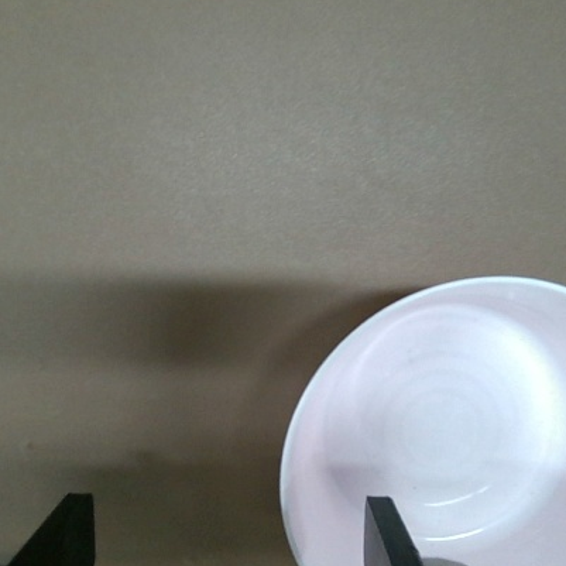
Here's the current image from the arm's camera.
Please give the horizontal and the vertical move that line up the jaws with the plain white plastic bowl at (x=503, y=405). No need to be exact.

right by 10 cm, up by 2 cm

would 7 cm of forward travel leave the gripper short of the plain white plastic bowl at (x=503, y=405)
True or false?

false

